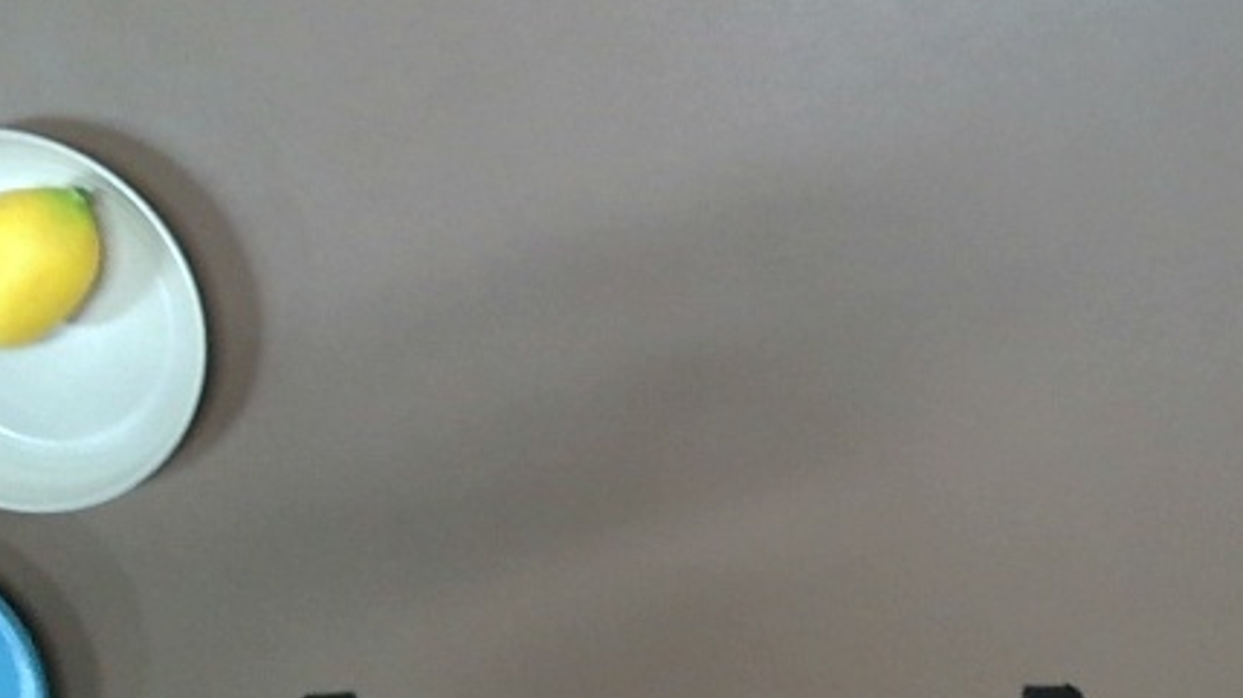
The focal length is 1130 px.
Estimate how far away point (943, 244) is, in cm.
55.2
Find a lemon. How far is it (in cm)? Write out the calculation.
Position in the image: (13, 270)
Endpoints: (11, 192), (11, 346)
Span in the image = 346 − 192 = 154 px
Actual span ≈ 7.2 cm
Distance = focal length × actual span / span in the image = 1130 × 7.2 / 154 = 52.8 cm
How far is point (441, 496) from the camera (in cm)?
59.1
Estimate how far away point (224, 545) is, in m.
0.602
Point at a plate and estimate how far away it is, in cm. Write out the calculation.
Position in the image: (62, 421)
Endpoints: (20, 134), (20, 508)
Span in the image = 508 − 134 = 374 px
Actual span ≈ 19.5 cm
Distance = focal length × actual span / span in the image = 1130 × 19.5 / 374 = 58.9 cm
